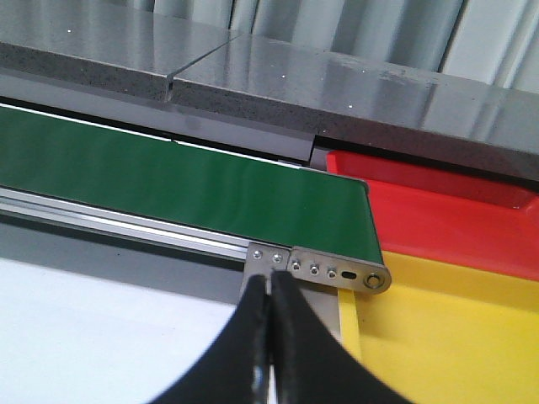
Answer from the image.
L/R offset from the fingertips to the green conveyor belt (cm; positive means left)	15
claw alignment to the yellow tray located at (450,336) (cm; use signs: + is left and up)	-15, -17
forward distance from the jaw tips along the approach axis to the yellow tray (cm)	20
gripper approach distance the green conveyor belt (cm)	27
